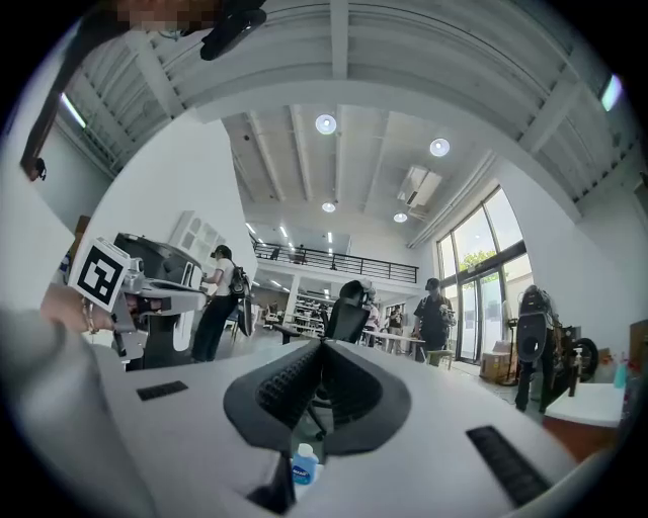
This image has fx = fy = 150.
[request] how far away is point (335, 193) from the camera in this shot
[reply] Approximately 239.8 inches.
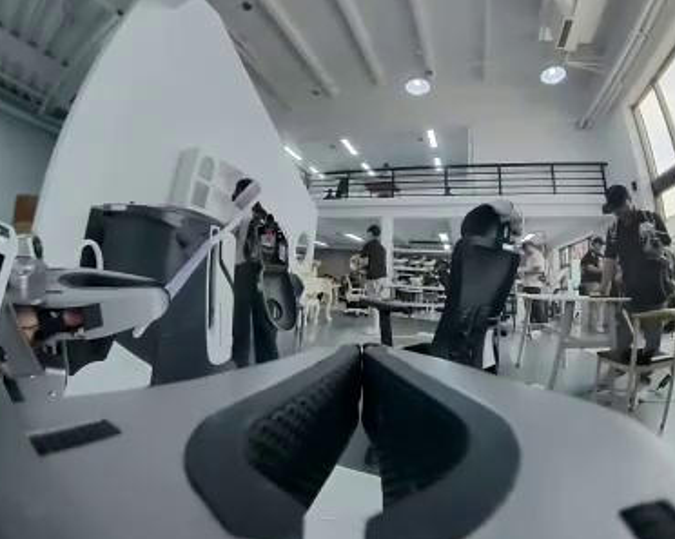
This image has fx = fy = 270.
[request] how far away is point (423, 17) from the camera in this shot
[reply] Approximately 145.9 inches.
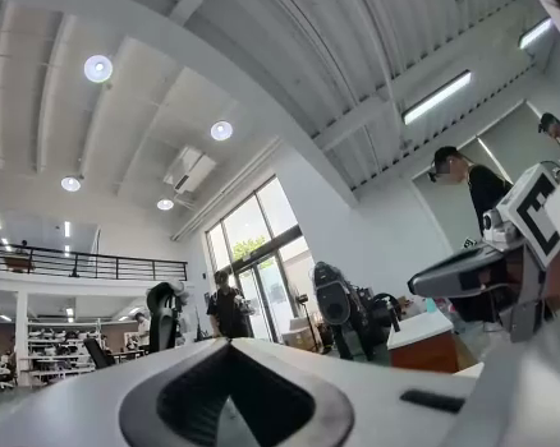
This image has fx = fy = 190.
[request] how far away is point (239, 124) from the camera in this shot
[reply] Approximately 206.0 inches.
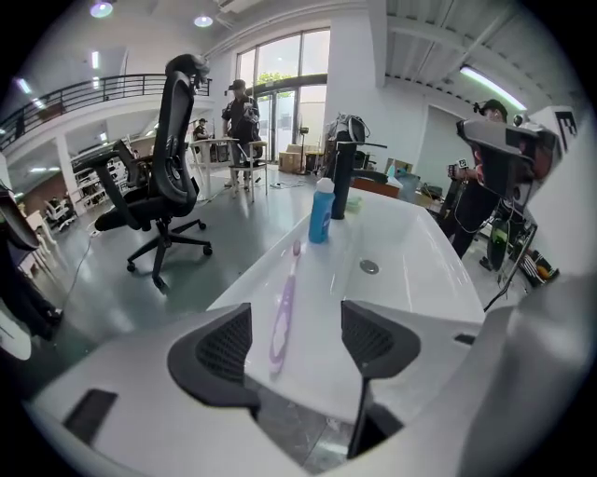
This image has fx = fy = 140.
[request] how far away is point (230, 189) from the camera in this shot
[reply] Approximately 82.4 inches.
